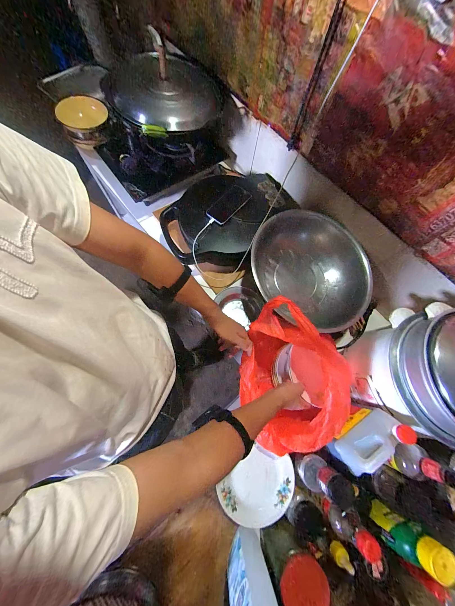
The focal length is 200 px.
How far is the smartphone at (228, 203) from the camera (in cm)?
68.5
